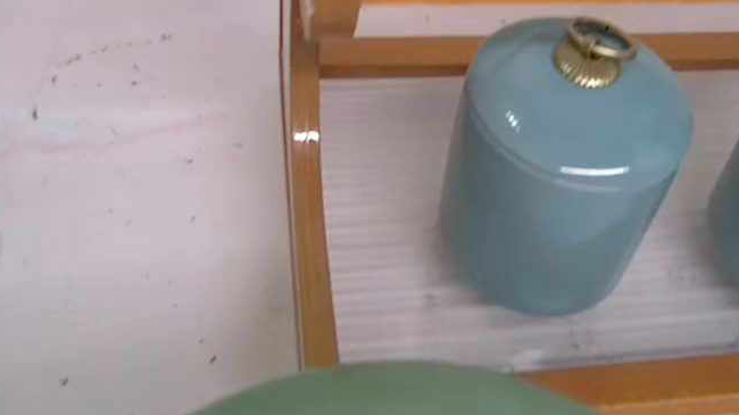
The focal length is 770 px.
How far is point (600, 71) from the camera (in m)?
0.241
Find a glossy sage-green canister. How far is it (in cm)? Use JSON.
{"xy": [575, 113], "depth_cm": 23.5}
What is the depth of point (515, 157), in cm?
23.5
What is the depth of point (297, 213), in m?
0.274
